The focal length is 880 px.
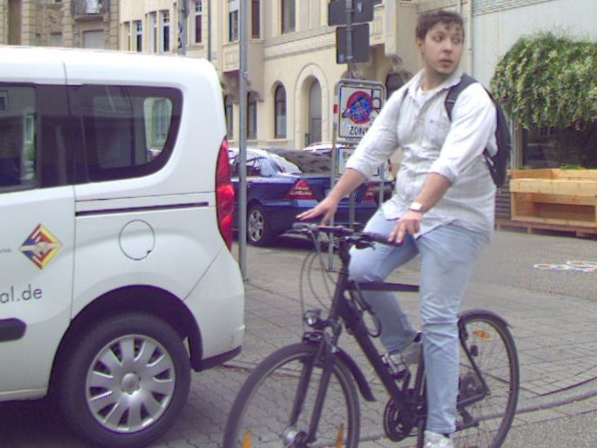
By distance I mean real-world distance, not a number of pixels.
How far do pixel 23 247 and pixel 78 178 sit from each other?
1.26 ft

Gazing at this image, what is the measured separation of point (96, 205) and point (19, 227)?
36cm

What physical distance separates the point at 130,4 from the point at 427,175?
4239cm

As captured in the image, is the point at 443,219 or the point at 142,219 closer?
the point at 443,219

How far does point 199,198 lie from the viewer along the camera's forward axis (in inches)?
168

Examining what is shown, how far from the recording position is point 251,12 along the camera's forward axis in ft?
123

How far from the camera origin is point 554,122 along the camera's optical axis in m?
20.2

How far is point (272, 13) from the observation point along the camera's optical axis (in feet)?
105

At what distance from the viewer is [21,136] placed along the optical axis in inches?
151

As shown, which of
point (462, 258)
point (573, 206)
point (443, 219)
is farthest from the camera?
point (573, 206)

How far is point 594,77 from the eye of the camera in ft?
58.5

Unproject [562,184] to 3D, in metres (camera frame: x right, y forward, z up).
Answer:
(4.44, 15.19, 0.67)

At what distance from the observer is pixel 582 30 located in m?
19.7

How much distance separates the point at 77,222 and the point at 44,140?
39 cm

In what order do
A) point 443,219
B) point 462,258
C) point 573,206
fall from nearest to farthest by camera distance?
point 443,219 < point 462,258 < point 573,206

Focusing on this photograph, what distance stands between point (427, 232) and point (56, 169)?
1.67 meters

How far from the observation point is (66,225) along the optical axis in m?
3.92

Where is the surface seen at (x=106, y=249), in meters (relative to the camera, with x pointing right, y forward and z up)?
(-0.89, 4.03, -0.11)

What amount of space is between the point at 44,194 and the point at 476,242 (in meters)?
1.91

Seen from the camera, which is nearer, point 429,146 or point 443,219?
point 443,219

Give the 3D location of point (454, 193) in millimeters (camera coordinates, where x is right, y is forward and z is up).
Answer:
(627, 3612, 127)

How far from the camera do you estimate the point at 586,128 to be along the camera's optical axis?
1925cm

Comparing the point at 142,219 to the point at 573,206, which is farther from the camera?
the point at 573,206
